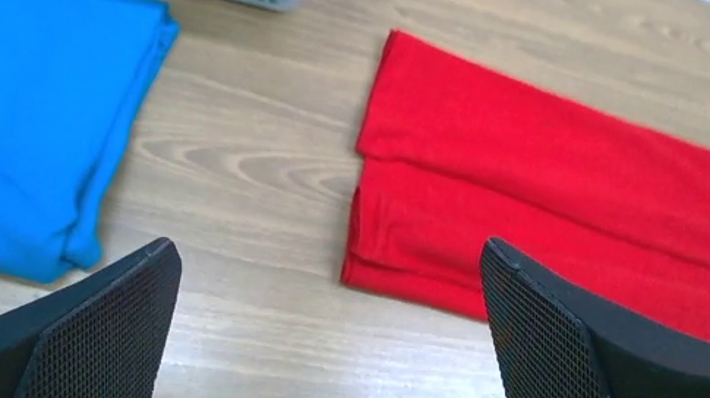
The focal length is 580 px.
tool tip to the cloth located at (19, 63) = 28.9cm
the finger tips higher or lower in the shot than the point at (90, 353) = higher
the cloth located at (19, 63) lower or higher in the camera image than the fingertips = higher
